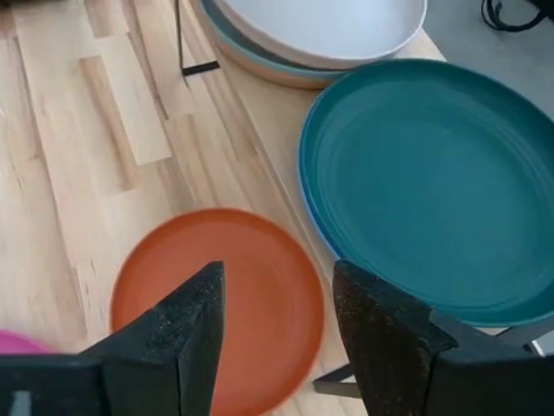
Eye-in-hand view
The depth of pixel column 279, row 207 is 42.6 centimeters.
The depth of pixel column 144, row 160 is 42.1 centimeters.
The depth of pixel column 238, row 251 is 38.4 centimeters.
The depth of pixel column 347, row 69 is 28.3 centimeters.
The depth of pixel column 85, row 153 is 41.1 centimeters.
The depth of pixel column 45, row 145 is 40.6 centimeters.
